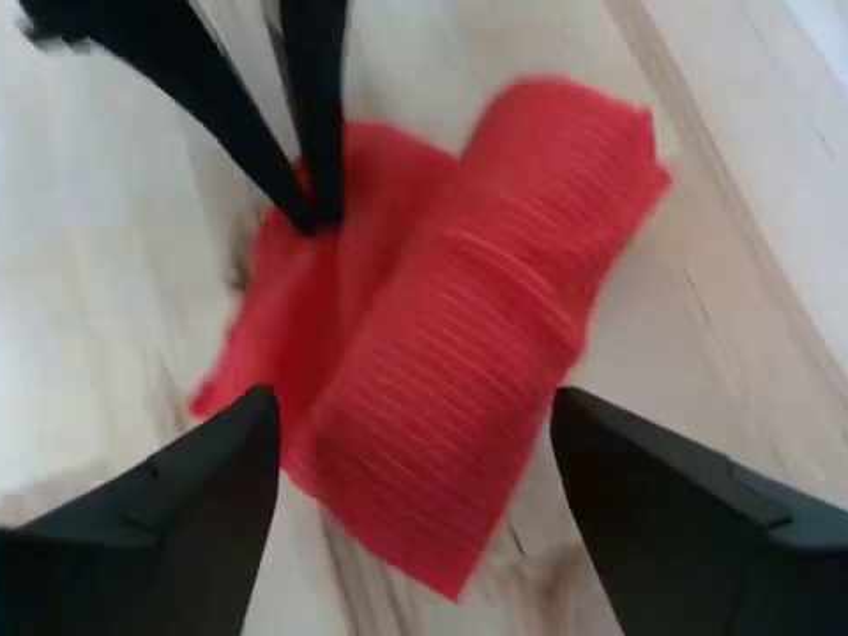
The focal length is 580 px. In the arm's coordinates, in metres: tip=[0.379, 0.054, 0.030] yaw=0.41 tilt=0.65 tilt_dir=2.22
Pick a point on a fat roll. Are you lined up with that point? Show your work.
Fat roll: pixel (507, 318)
Where the gripper would land if lowered straight down: (426, 411)
Offset right in the image ≈ 0.015 m
Offset up in the image ≈ 0.017 m
Image right, in the arm's axes = (cos(yaw), sin(yaw)) = (cos(0.41), sin(0.41)) = (0.917, 0.399)
Image up, in the arm's axes = (-sin(yaw), cos(yaw)) = (-0.399, 0.917)
Move = offset right × image right + offset up × image up = 0.015 × (0.917, 0.399) + 0.017 × (-0.399, 0.917) = (0.007, 0.022) m
New position = tip + move = (0.379, 0.054) + (0.007, 0.022) = (0.386, 0.076) m
Distance to move = √(0.007² + 0.022²) = 0.023 m
Lined up (within 0.02 m)? 0.023 ≥ 0.02, so no
